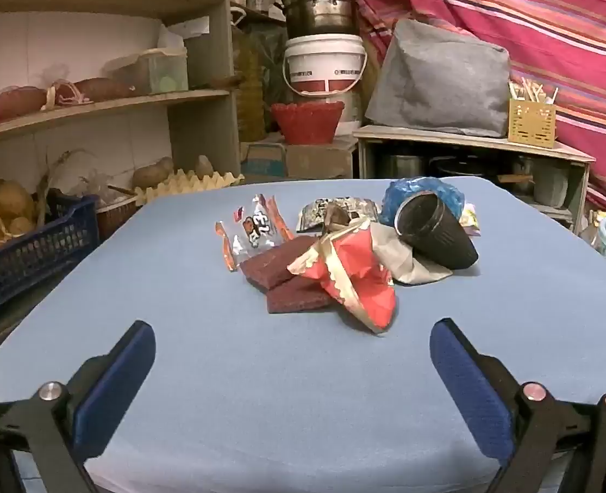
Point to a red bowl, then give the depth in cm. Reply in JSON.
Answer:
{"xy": [305, 121], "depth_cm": 93.9}

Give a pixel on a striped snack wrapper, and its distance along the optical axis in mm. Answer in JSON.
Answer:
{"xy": [254, 230], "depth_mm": 371}

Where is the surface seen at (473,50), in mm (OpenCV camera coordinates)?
(531, -583, 797)

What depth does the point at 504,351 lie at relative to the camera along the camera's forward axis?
0.730 feet

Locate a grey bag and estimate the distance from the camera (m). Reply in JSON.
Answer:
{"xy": [439, 81], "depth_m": 0.879}

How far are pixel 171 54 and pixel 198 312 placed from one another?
0.68m

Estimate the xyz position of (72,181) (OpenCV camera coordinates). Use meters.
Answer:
(-0.587, -0.156, 0.693)

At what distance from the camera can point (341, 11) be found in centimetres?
95.9

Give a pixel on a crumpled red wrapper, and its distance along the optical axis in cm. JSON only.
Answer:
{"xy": [355, 274], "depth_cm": 26.3}

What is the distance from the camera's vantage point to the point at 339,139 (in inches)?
41.19

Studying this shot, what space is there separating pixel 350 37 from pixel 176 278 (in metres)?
1.05

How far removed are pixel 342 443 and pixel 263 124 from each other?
1.12 m

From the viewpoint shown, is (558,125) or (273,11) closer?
(558,125)

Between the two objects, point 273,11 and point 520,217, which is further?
point 273,11

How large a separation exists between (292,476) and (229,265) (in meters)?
0.25

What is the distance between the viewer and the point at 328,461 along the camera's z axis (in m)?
0.16

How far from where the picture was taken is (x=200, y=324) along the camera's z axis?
28.6 centimetres

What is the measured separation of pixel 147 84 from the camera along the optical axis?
686 mm

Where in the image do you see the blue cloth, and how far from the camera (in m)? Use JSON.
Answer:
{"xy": [289, 388], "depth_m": 0.218}

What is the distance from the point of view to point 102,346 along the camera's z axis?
253 mm

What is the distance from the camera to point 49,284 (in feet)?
1.52

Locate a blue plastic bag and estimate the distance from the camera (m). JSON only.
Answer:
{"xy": [402, 189], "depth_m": 0.370}

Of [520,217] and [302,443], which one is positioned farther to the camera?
[520,217]
